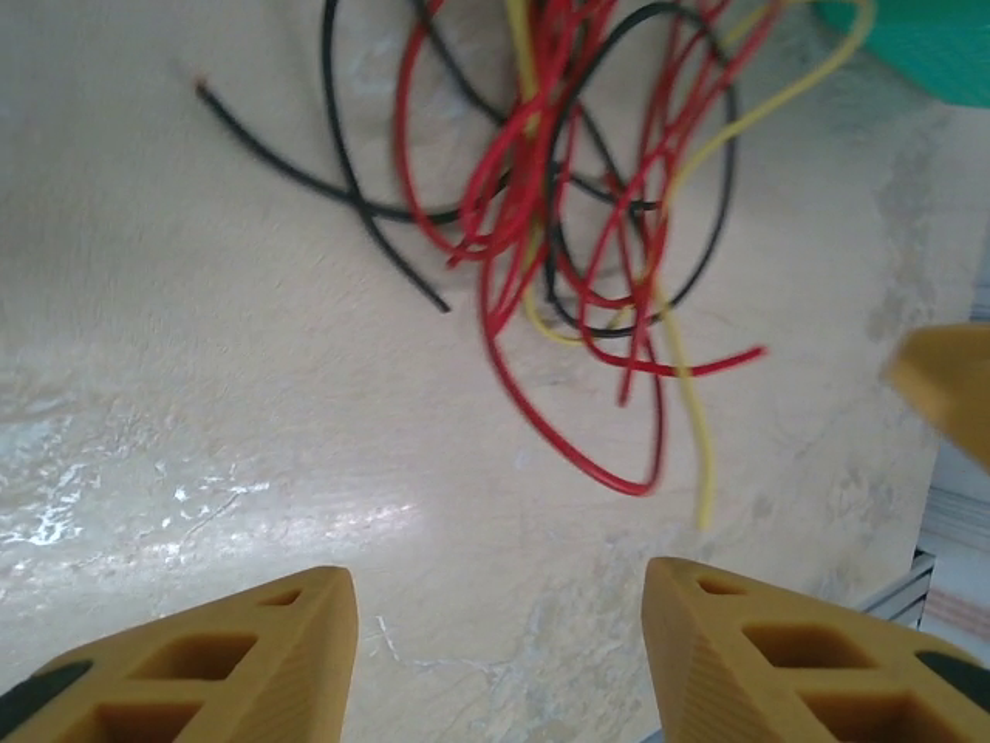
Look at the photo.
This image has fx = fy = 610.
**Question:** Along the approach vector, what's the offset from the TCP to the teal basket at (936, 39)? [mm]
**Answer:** About 255mm

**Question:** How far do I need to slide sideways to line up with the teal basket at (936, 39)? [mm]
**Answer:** Right 210mm

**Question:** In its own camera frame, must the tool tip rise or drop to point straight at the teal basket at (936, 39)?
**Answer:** Up

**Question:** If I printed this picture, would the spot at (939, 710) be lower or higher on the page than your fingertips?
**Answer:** Lower

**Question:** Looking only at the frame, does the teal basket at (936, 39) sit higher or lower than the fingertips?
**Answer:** Higher

